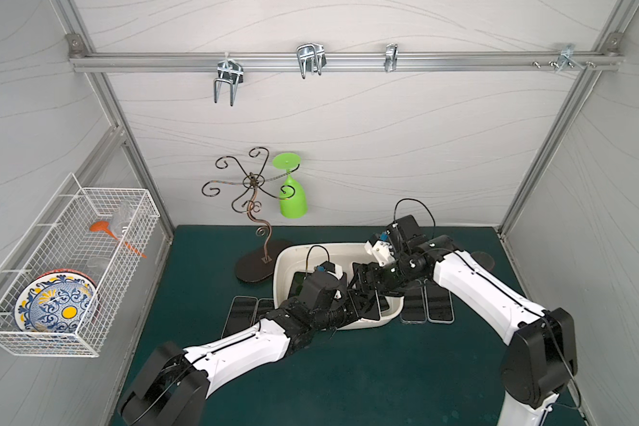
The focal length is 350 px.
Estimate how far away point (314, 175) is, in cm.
110.7
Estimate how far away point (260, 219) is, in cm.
100.5
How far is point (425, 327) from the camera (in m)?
1.010
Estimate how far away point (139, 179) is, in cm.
106.8
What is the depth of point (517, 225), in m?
1.217
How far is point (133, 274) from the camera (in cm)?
71.3
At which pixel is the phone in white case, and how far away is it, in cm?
(415, 313), 101.3 cm
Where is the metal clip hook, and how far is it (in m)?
(312, 57), 0.783 m
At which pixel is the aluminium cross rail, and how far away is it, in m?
(81, 61), 0.788 m
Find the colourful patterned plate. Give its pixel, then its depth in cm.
(57, 302), 63.4 cm
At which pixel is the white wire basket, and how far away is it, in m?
(57, 290), 0.631 m
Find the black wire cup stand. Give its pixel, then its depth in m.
(256, 180), 0.917 m
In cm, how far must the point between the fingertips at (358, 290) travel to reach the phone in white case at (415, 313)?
23.8
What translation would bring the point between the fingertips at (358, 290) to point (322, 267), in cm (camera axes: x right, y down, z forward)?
-8.9, -6.0, -7.7
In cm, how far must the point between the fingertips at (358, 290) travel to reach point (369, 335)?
17.9
